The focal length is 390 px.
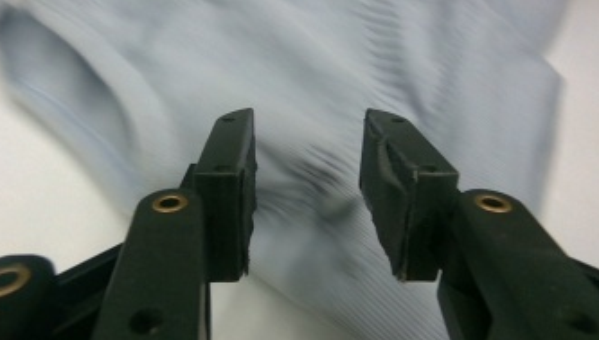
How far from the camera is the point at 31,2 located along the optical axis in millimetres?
208

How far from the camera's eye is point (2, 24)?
0.689 feet

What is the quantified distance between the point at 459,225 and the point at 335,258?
0.072 m

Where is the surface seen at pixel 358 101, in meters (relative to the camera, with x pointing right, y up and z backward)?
(0.029, 0.034, -0.194)

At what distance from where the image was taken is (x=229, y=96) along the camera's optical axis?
0.628 feet

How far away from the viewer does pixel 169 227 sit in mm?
70

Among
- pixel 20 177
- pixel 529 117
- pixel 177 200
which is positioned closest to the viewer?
pixel 177 200

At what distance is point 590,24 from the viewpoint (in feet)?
0.799

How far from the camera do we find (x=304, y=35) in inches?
8.39

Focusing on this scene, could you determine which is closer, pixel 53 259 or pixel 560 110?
pixel 53 259

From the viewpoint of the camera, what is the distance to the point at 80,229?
157mm

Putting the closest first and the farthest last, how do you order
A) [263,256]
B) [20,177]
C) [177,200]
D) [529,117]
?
[177,200]
[263,256]
[20,177]
[529,117]

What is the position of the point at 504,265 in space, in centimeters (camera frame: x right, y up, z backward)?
(3.3, -1.5, -6.4)

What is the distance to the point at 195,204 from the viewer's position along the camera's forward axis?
0.250 feet

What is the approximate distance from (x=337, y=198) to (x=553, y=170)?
0.103 m

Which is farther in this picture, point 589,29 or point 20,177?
point 589,29

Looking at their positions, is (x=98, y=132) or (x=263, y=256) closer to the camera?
(x=263, y=256)

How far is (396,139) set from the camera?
0.097m

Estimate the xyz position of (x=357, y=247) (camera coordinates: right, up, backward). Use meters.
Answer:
(0.021, -0.029, -0.147)

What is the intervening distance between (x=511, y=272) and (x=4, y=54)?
0.255m

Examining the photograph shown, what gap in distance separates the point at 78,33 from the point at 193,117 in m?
0.089

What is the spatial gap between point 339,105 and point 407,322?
0.347 ft

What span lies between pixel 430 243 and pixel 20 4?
24.9 cm
